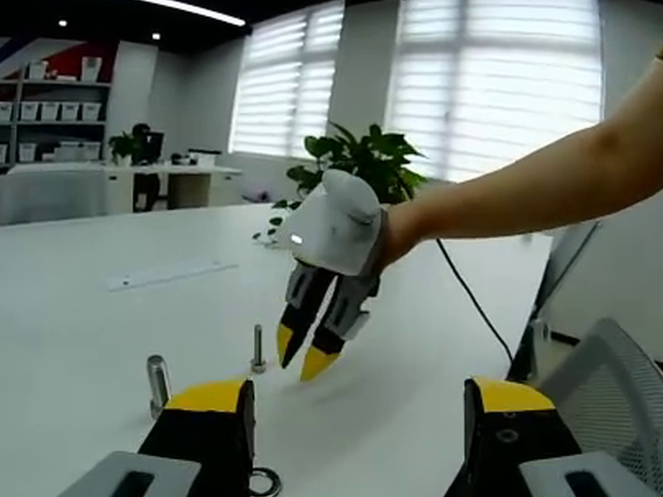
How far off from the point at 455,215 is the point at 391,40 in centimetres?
289.1

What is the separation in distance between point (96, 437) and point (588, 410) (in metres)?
0.462

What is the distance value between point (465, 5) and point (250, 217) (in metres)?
2.399

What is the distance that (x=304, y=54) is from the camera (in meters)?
3.310

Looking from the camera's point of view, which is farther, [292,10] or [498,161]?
[292,10]

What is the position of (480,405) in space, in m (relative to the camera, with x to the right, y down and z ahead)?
(0.044, 0.048, 0.090)

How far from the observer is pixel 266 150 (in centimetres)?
377.8

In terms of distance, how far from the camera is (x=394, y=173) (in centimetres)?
105.2

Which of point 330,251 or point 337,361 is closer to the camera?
point 330,251

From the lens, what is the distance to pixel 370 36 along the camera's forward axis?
2.691 meters

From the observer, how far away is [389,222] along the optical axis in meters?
0.312

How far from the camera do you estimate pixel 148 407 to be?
29.2 cm

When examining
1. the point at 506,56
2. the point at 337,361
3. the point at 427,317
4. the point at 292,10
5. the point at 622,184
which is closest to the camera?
the point at 622,184

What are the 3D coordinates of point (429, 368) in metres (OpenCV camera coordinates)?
(0.133, 0.166, 0.446)

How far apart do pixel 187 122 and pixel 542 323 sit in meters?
5.182

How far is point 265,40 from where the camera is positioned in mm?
3673

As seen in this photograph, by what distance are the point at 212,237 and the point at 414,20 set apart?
2.602 m

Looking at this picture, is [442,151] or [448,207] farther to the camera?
[442,151]

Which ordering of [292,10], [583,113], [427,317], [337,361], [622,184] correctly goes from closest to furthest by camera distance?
1. [622,184]
2. [337,361]
3. [427,317]
4. [583,113]
5. [292,10]

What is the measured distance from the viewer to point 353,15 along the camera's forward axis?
2759mm

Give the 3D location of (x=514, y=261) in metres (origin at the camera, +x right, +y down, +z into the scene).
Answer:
(0.666, 0.053, 1.145)

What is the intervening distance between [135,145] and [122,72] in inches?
80.77

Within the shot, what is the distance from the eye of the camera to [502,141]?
7.076ft
